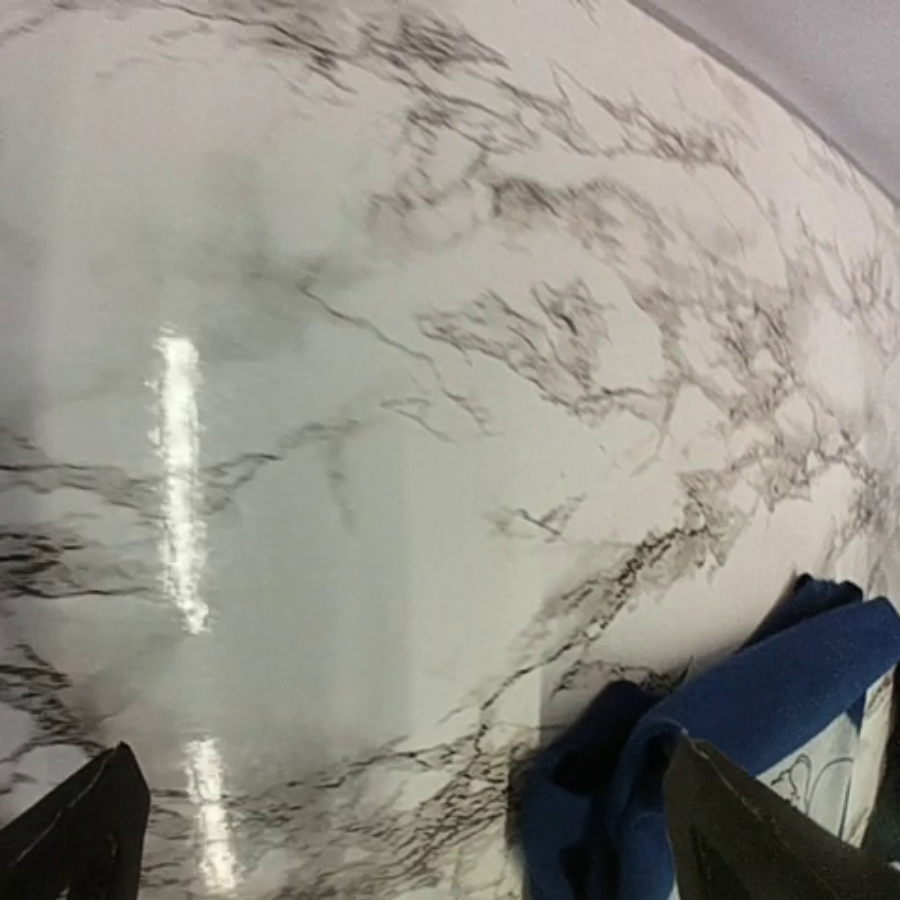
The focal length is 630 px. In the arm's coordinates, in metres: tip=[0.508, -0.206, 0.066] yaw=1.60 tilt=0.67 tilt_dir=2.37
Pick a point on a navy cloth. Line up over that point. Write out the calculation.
Navy cloth: pixel (595, 825)
Where the gripper would land: (290, 692)
Gap right in the image ≈ 0.079 m
Gap up in the image ≈ -0.053 m
Image right, in the arm's axes = (cos(yaw), sin(yaw)) = (cos(1.60), sin(1.60)) = (-0.029, 1.000)
Image up, in the arm's axes = (-sin(yaw), cos(yaw)) = (-1.000, -0.029)
Move = gap right × image right + gap up × image up = 0.079 × (-0.029, 1.000) + (-0.053) × (-1.000, -0.029) = (0.051, 0.081) m
New position = tip + move = (0.508, -0.206) + (0.051, 0.081) = (0.559, -0.125) m
Length of the move = √(0.051² + 0.081²) = 0.096 m
Already lined up (within 0.02 m)? 0.096 ≥ 0.02, so no
